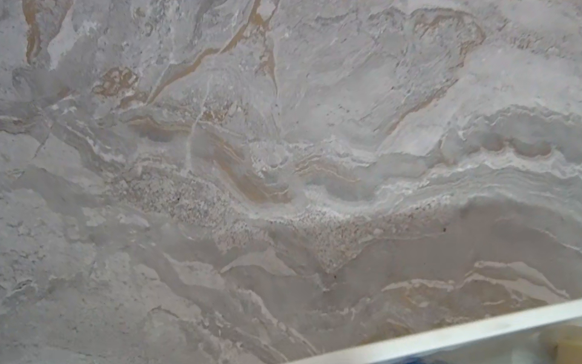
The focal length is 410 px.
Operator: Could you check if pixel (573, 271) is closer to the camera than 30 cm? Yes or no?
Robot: Yes.
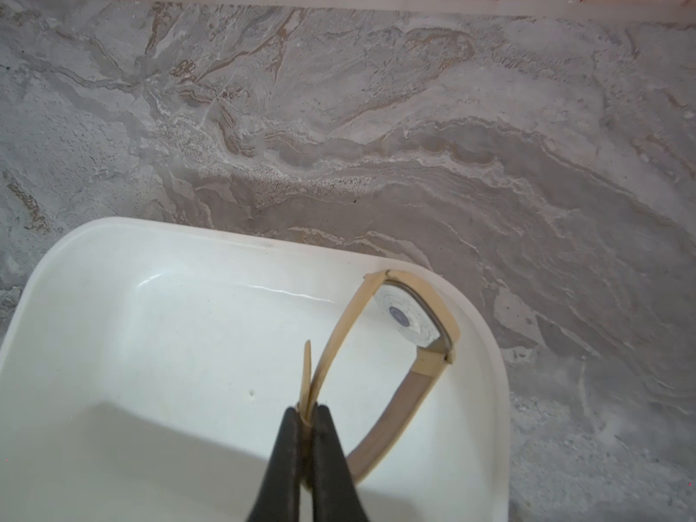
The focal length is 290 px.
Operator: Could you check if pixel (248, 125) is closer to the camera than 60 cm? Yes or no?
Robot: Yes.
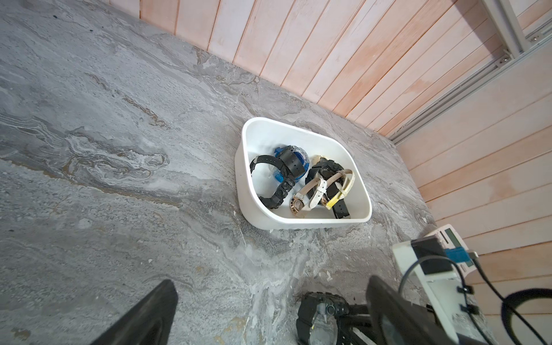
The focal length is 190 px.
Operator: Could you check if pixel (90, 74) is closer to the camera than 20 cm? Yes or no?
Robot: No.
